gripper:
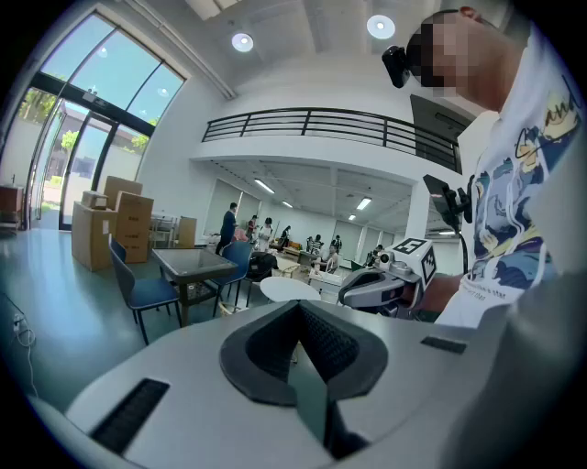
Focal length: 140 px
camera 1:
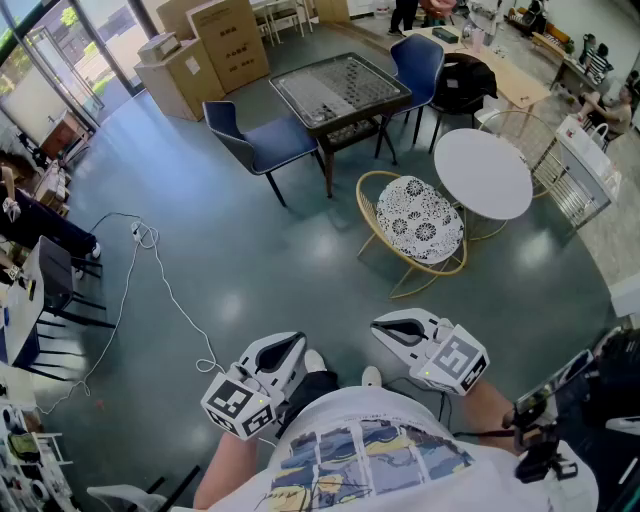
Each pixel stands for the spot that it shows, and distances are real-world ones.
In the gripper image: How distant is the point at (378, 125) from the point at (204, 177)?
16.5 ft.
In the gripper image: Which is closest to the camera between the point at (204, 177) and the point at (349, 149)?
The point at (349, 149).
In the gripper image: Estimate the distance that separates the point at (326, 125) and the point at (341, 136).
1.3 ft.
